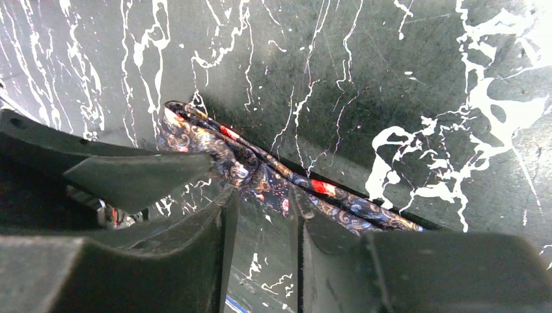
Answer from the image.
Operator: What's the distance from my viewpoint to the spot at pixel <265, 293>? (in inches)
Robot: Roughly 11.5 inches
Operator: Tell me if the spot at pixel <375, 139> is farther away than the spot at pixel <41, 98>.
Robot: No
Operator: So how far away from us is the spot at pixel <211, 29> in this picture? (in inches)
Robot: Roughly 7.5 inches
